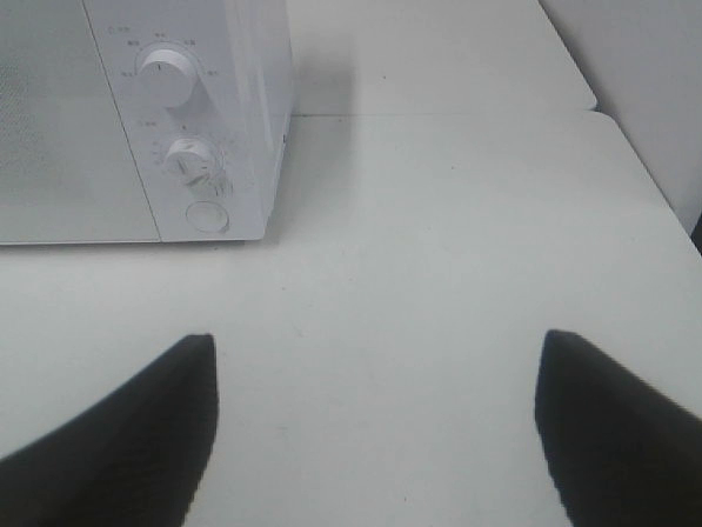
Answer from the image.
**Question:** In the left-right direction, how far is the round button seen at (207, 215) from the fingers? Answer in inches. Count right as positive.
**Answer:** -5.5

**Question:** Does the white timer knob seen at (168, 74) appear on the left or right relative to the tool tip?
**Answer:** left

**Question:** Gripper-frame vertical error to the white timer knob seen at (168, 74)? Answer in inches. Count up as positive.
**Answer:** +0.9

